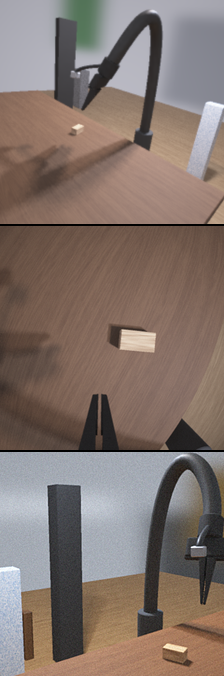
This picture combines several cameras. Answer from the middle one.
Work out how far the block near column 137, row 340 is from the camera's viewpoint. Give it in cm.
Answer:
Approximately 23.2 centimetres.
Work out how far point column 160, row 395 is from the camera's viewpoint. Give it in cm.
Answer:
Approximately 26.1 centimetres.
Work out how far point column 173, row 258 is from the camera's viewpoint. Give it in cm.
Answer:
Approximately 26.9 centimetres.
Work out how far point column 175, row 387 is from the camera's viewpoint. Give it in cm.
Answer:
Approximately 26.2 centimetres.
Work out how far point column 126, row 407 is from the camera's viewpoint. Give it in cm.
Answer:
Approximately 25.8 centimetres.
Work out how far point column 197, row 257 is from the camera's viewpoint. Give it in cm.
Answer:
Approximately 27.2 centimetres.
